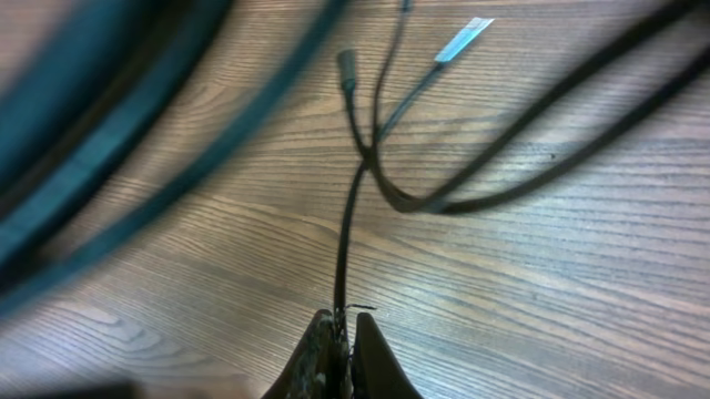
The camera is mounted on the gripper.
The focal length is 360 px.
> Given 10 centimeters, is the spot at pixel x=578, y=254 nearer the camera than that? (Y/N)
N
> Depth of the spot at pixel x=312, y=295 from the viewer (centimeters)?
approx. 33.5 centimeters
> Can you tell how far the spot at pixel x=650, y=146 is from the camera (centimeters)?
approx. 25.8 centimeters
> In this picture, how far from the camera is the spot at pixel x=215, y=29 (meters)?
approx. 0.417 meters
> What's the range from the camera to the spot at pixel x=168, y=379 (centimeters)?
approx. 38.1 centimeters
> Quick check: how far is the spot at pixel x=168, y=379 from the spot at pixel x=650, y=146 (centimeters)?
approx. 48.9 centimeters
